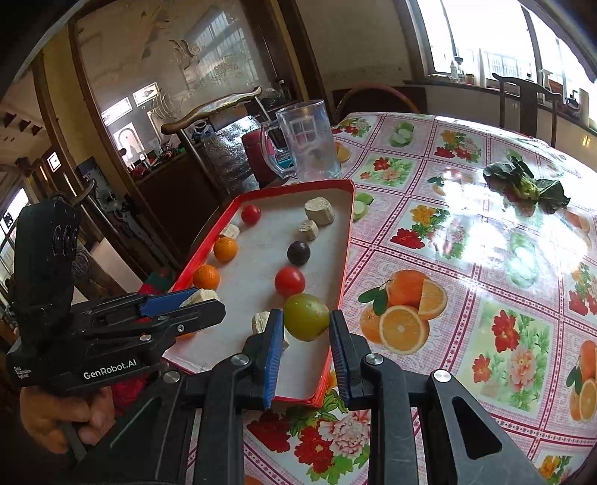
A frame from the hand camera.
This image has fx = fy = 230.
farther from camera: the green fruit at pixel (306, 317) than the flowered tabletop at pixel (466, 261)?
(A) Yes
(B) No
(B)
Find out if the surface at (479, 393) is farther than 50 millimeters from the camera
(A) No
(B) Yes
(B)
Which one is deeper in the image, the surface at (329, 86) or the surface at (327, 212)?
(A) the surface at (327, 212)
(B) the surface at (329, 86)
(B)
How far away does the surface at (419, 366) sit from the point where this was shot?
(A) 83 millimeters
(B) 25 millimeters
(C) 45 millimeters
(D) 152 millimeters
(D)
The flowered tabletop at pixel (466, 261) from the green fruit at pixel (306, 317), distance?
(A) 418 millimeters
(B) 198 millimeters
(B)
